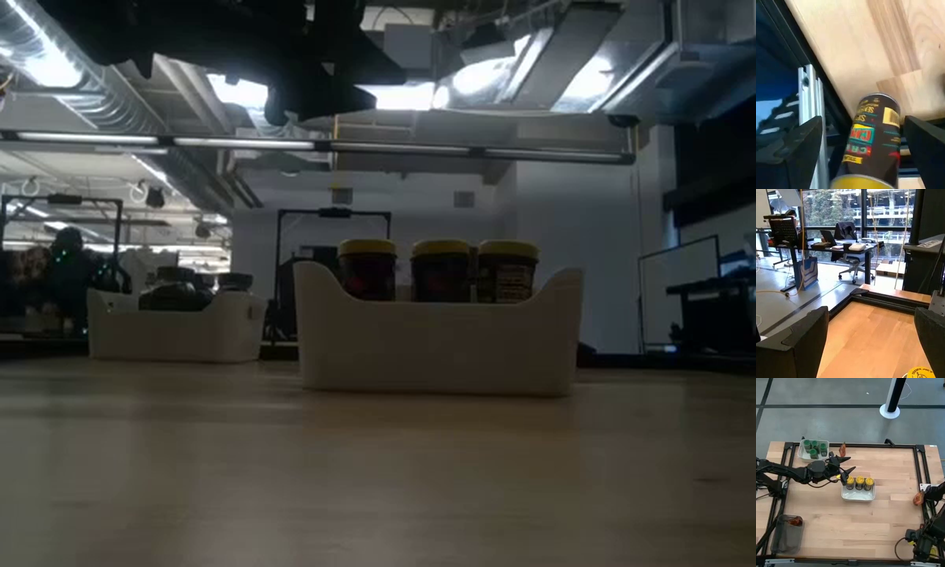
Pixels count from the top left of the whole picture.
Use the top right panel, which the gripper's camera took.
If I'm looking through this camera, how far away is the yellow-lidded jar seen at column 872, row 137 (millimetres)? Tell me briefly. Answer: Estimated at 136 millimetres.
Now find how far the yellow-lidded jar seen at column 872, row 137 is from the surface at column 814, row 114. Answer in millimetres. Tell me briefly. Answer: About 67 millimetres apart.
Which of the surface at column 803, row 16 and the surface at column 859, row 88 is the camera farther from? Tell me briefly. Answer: The surface at column 859, row 88 is deeper.
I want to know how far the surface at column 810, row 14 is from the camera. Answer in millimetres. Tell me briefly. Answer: It's 155 millimetres away.
